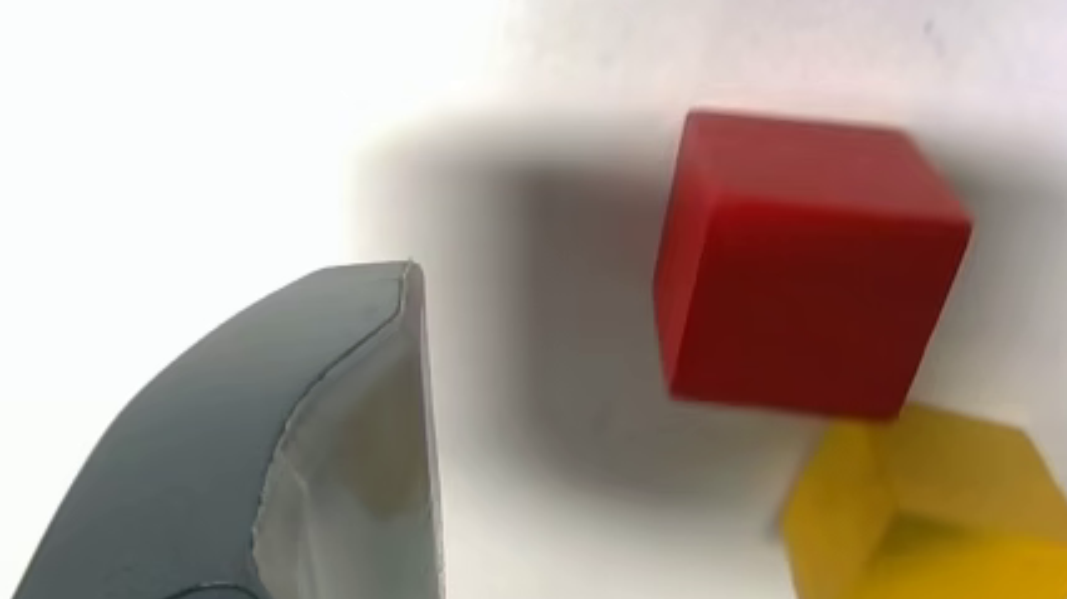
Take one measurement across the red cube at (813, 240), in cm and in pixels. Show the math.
Physical span: about 5.2 cm
Edge pixels: (794, 408), (827, 124)
Span in pixels = sqrt((827 - 794)^2 + (408 - 124)^2) = 286 px
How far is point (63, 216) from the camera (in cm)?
21.5
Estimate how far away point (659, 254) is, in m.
0.198
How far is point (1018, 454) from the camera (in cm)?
20.2
